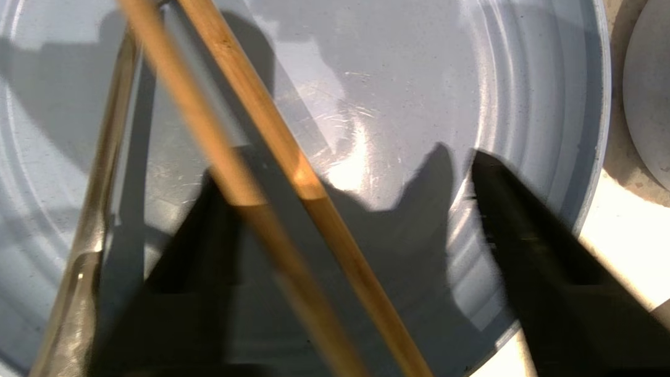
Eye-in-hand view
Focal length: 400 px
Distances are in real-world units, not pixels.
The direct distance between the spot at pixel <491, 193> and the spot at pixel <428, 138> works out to 4cm.
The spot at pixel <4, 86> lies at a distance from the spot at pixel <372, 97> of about 12cm.
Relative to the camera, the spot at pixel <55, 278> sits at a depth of 12cm.
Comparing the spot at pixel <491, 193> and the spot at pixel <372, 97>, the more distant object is the spot at pixel <372, 97>.
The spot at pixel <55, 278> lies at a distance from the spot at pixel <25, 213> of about 2cm.
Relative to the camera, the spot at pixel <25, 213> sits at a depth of 12cm.
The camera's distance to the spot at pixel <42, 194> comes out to 13cm.
